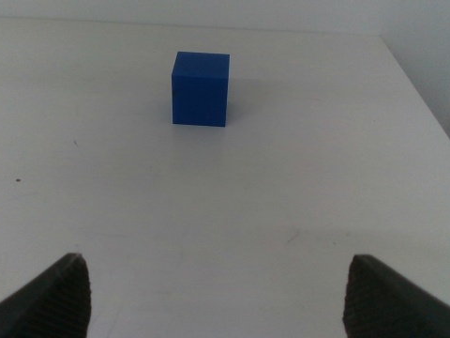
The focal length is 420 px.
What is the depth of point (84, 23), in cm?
62.1
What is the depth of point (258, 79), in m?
0.502
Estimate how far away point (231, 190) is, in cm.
34.5
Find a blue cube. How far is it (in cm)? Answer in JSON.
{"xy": [202, 88], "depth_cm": 38.5}
